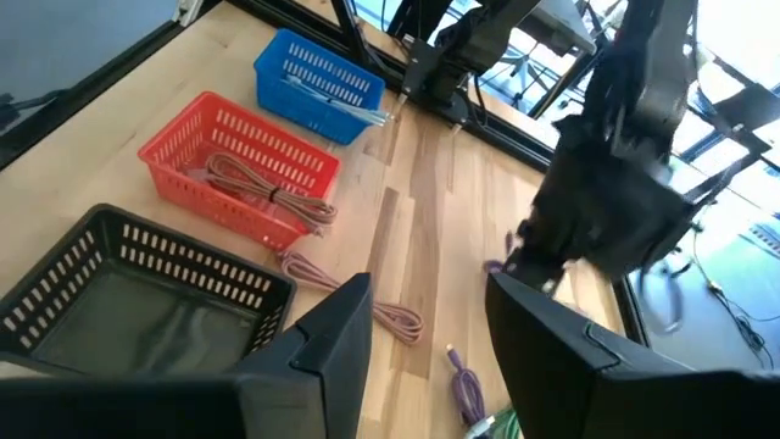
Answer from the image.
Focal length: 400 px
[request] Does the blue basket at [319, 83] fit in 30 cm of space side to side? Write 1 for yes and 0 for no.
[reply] 1
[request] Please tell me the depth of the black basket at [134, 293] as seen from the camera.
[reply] 12.0 in
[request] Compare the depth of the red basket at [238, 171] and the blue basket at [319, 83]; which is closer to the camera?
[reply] the red basket
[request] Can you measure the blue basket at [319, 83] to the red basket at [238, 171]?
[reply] 8.8 in
